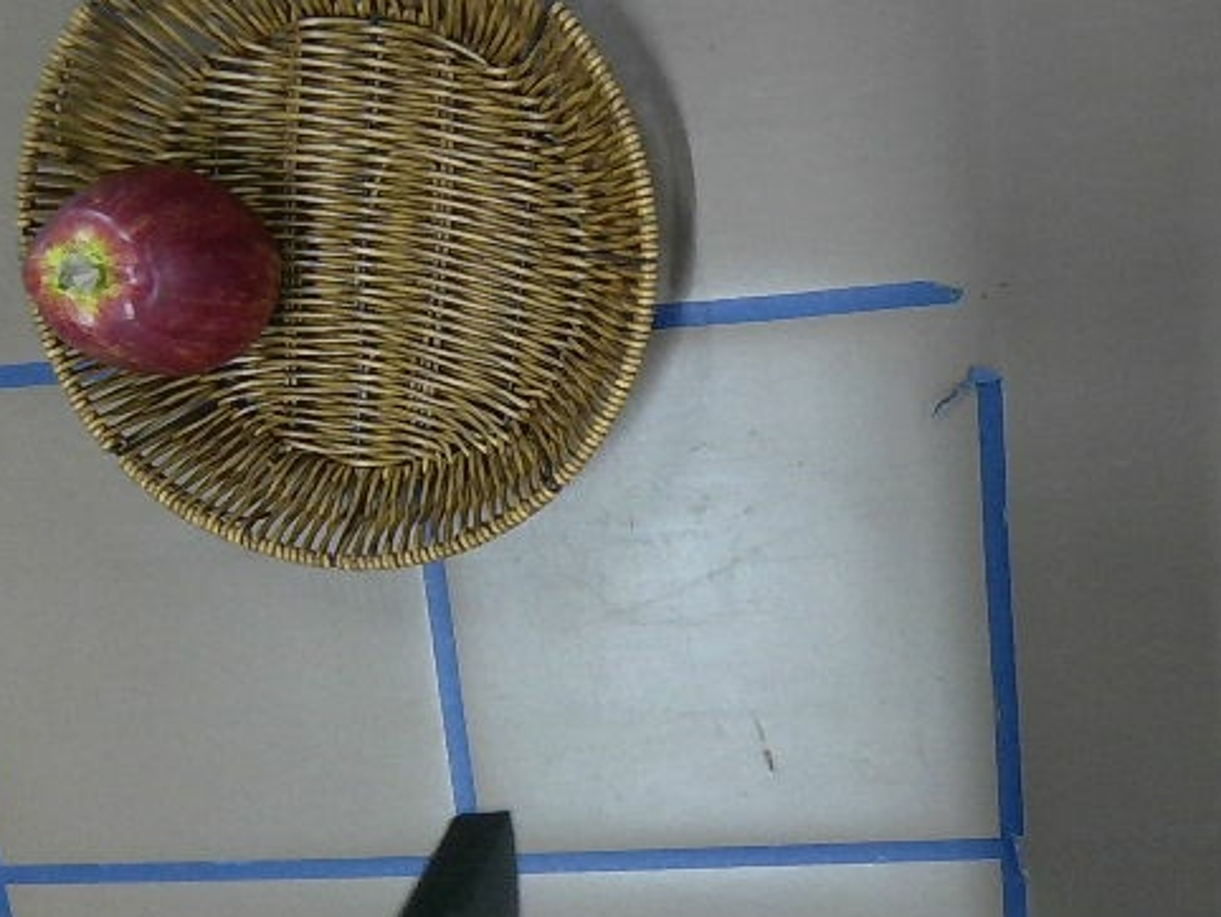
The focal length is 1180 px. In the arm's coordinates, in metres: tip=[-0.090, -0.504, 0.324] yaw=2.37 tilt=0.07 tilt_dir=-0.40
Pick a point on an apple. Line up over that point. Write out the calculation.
Apple: at (153, 272)
Spot straight below the gripper: (865, 372)
Error right in the image ≈ -0.243 m
Error up in the image ≈ 0.049 m
Image right, in the arm's axes = (cos(yaw), sin(yaw)) = (cos(2.37), sin(2.37)) = (-0.717, 0.697)
Image up, in the arm's axes = (-sin(yaw), cos(yaw)) = (-0.697, -0.717)
Move = error right × image right + error up × image up = -0.243 × (-0.717, 0.697) + 0.049 × (-0.697, -0.717) = (0.140, -0.205) m
Goal = tip + move = (-0.090, -0.504) + (0.140, -0.205) = (0.050, -0.709) m
Distance to move = √(0.140² + (-0.205)²) = 0.248 m
Lined up before the move (within 0.02 m)? 0.248 ≥ 0.02, so no
